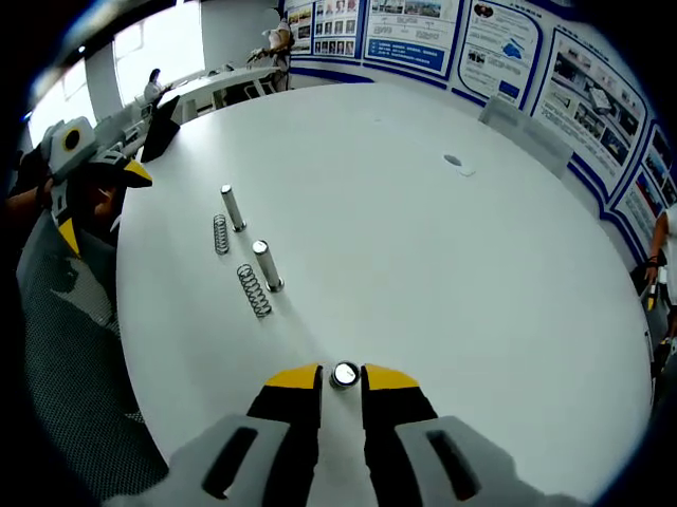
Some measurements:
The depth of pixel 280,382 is 79 mm.
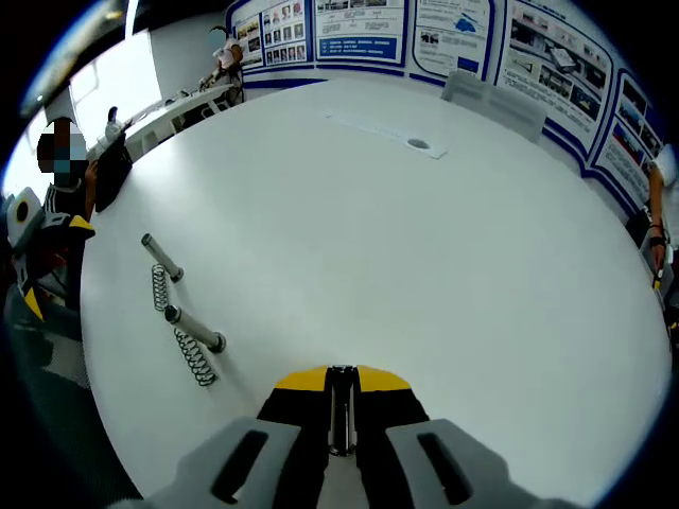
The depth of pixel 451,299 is 169 mm.
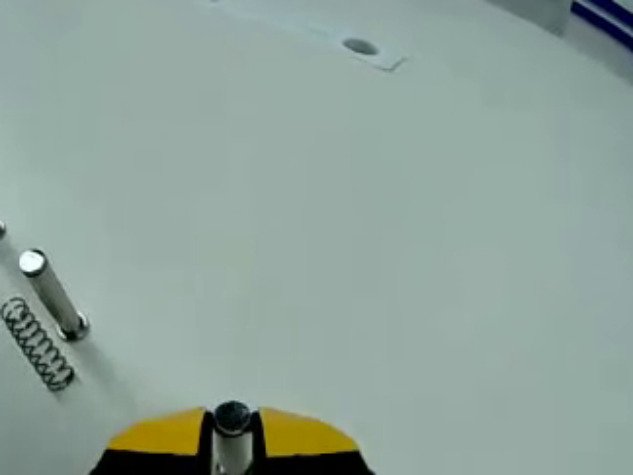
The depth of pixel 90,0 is 448 mm.
